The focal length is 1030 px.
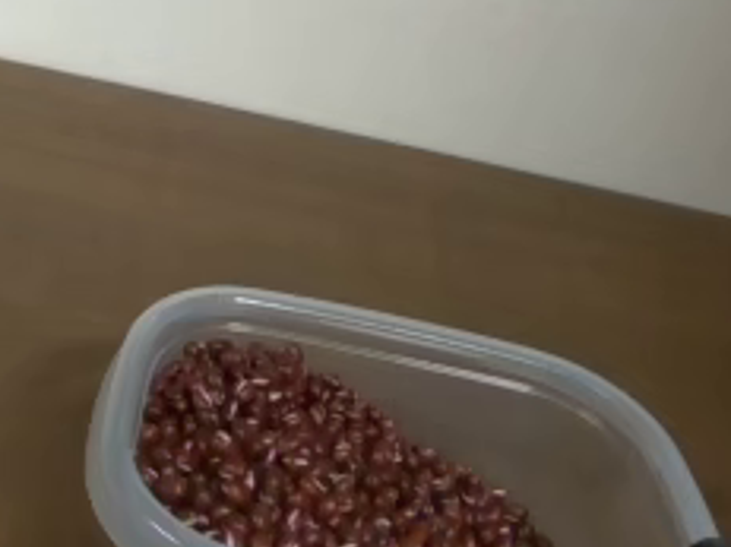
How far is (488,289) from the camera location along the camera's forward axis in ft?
1.688

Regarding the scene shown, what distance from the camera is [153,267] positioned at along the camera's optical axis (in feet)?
1.469

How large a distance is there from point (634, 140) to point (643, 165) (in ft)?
0.061

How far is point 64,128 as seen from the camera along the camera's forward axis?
1.759ft

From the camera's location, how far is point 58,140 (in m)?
0.520

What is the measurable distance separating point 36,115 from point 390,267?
20.9 centimetres

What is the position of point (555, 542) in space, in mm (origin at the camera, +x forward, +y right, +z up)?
(332, 55, -81)

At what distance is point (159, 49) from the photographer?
1.948 ft

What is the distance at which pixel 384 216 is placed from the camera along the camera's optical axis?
1.804 ft

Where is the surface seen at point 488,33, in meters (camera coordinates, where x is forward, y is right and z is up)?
(0.600, 0.068, 0.138)

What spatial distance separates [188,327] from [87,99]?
310 mm

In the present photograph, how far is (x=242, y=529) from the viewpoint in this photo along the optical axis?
0.832ft

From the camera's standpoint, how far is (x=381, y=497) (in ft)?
0.940

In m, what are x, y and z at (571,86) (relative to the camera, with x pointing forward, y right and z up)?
(0.621, 0.116, 0.110)

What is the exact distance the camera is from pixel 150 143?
545 mm

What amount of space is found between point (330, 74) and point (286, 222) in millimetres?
134
